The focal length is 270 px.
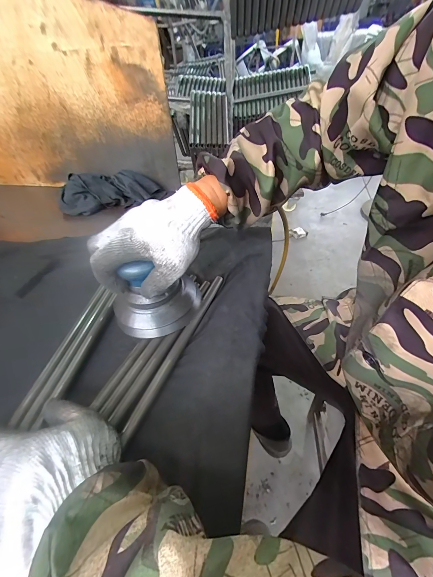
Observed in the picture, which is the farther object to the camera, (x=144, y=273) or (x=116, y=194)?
(x=116, y=194)

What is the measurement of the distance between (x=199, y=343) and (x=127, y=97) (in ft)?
1.71

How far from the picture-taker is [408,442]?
237 mm

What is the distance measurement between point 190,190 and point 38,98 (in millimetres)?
534

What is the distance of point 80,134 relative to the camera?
2.005ft

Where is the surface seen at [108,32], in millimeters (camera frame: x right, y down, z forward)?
(-192, -458, 476)

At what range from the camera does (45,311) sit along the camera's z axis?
432mm

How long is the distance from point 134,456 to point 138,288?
0.572 ft

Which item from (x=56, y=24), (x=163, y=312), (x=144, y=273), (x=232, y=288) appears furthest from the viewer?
(x=56, y=24)

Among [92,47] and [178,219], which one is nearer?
[178,219]

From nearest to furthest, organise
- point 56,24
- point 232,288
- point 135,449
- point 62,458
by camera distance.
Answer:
1. point 62,458
2. point 135,449
3. point 232,288
4. point 56,24

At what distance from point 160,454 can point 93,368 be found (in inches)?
5.46

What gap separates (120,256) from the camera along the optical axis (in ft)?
0.93

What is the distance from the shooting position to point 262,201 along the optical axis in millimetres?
317

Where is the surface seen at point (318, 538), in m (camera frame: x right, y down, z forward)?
(0.107, 0.264, 0.281)

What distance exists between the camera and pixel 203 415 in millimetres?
279

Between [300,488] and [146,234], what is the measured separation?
873 millimetres

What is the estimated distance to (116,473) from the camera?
0.581ft

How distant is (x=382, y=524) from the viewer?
26.3cm

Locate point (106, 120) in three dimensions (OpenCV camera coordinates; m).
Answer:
(-0.238, -0.364, 0.578)

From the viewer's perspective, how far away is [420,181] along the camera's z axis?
0.23 metres

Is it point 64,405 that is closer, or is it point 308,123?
point 64,405

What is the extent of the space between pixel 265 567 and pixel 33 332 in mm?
441
